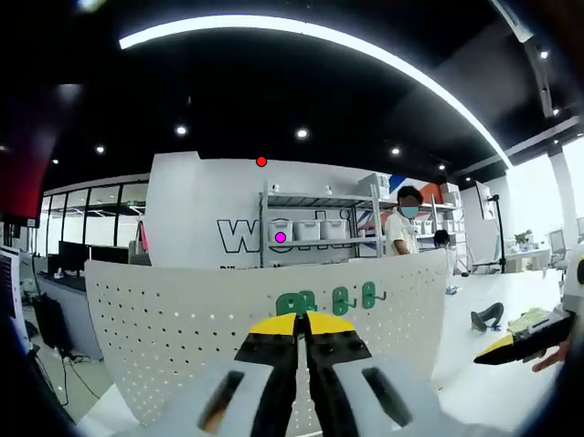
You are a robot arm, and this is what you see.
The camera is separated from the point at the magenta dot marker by 2.17 m.
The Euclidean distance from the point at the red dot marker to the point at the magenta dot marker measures 1.33 m.
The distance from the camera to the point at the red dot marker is 2.86 m.
